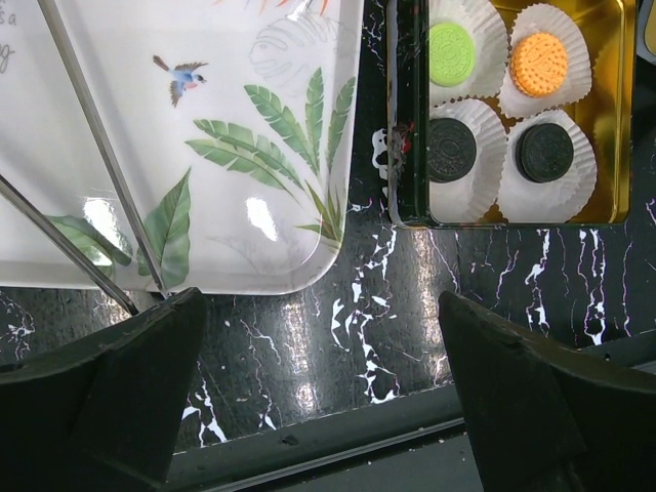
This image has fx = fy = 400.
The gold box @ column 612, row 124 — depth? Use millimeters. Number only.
298

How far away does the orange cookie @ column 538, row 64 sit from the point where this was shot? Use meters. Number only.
0.30

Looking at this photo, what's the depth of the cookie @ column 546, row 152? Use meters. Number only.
0.31

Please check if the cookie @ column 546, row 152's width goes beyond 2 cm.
Yes.

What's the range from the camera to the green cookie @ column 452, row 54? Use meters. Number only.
0.29

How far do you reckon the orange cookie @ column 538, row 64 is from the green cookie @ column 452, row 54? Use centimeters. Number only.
7

